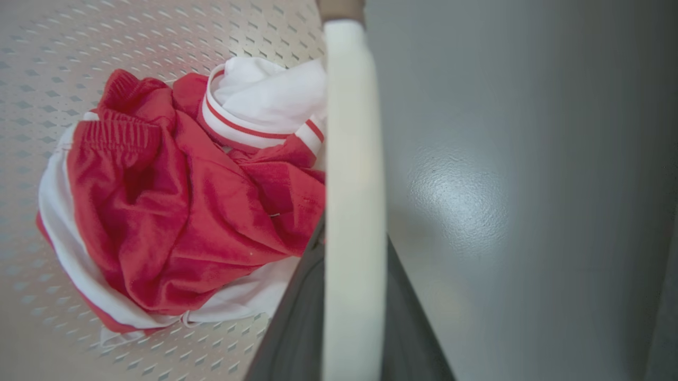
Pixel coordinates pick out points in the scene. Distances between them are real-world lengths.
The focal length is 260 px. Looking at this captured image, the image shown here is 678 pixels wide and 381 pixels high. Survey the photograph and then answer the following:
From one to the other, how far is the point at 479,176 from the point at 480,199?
0.053 ft

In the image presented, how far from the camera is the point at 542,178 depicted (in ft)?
0.56

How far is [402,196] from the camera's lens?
19.5cm

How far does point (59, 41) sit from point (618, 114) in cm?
36.8

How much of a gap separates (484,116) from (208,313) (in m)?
0.24

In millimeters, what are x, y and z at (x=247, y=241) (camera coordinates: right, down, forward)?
(-57, 33, 161)

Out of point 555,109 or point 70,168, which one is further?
point 555,109

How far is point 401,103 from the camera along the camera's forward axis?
190mm

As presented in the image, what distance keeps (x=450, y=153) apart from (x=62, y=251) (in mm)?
242

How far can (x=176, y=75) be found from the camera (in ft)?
0.67

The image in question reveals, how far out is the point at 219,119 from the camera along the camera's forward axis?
17.1 centimetres

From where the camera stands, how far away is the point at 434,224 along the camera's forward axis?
0.19 metres

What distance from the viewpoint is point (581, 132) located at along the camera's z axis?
16.1 centimetres

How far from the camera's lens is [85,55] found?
0.18 metres

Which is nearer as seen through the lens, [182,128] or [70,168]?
[70,168]

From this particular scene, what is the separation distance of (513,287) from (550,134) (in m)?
0.11

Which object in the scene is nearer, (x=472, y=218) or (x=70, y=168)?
(x=70, y=168)

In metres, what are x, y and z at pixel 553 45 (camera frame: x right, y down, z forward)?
(0.139, -0.093, 0.162)

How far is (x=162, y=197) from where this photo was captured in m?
0.16

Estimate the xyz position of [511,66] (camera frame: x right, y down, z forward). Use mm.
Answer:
(115, -82, 170)

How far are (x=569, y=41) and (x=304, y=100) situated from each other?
174mm
